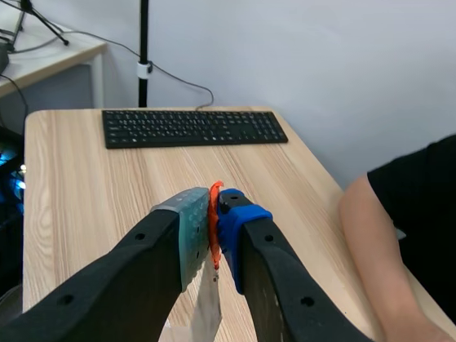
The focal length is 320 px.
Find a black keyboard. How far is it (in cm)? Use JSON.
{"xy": [129, 128], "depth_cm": 65.9}
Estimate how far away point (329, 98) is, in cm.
79.5
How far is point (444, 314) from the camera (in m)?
0.523
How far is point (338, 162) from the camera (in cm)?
88.4
